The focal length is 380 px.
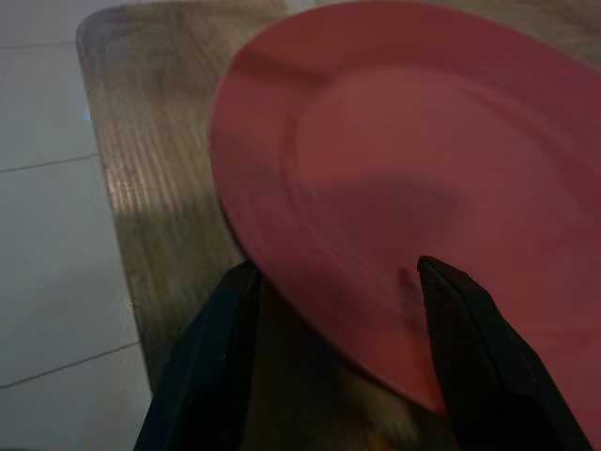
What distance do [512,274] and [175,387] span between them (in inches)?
4.40

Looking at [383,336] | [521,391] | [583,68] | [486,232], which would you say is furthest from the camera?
[583,68]

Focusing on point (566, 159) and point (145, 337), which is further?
point (566, 159)

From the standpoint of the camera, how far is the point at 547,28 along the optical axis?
0.852 ft

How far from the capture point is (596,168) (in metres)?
0.166

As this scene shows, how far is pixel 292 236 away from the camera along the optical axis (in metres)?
0.112

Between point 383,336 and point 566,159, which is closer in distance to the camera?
point 383,336

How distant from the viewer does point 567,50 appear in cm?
24.9

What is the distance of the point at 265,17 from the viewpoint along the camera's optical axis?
0.635 ft

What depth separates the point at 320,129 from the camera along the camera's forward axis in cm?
14.6

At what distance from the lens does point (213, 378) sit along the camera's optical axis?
65 millimetres

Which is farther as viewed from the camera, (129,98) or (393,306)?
(129,98)

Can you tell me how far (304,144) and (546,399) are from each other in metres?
0.104

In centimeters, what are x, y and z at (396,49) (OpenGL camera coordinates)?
(4.6, 8.1, -17.9)

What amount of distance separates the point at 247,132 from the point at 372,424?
0.096 meters

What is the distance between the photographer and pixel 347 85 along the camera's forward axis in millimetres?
163

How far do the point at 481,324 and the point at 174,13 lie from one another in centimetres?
19.2

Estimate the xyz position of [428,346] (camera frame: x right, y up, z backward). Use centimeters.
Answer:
(3.4, -3.3, -10.1)

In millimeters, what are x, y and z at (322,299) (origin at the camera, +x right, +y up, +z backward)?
(6, -21, -99)

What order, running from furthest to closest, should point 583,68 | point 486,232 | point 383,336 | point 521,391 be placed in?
point 583,68 → point 486,232 → point 383,336 → point 521,391

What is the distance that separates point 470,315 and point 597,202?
0.117m

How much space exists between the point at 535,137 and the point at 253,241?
0.149 meters

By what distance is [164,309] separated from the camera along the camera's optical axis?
0.106 metres
